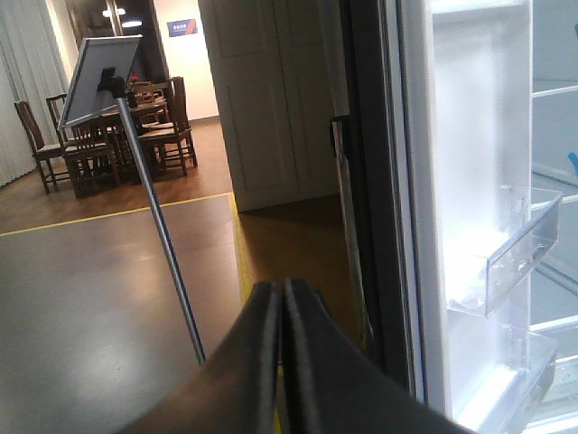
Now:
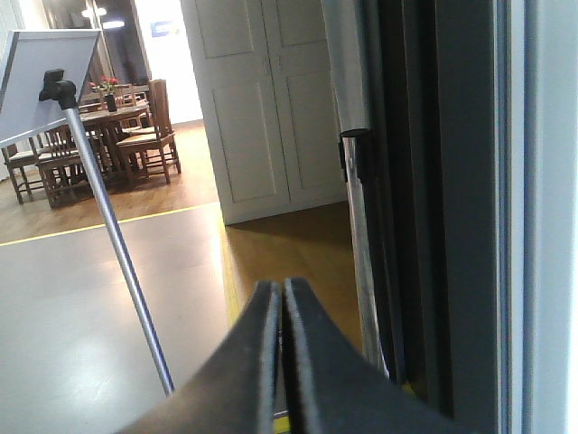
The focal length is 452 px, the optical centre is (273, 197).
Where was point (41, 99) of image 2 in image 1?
[99, 90]
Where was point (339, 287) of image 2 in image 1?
[340, 265]
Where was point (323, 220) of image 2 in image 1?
[329, 207]
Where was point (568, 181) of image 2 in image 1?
[430, 129]
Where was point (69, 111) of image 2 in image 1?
[120, 100]
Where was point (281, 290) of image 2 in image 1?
on the gripper
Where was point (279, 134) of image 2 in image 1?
[289, 128]
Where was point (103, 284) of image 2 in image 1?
[128, 262]
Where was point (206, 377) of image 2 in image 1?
on the gripper
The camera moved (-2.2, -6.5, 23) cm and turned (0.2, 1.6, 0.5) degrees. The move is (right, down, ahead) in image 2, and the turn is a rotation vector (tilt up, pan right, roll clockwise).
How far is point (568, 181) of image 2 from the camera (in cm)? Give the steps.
Same point in image 1: (430, 129)
Lens distortion: small
With the camera's turn undone = (430, 129) rotated by (-0.2, -1.6, -0.5) degrees = (415, 130)
Parallax in x = 415 - 568 = -153 px
Pixels from centre = 415 - 273 = 142 px
Depth = (focal length · move right - pixels from centre · move ahead) / parallax = (452 · (-2.2) - 142 · 23) / (-153) = (-994.4 - 3266) / (-153) = -4260.4 / (-153) = 27.8 cm
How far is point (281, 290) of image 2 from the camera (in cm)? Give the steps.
Same point in image 1: it moves with the camera, so can't triangulate
Depth ≈ 11.4 cm
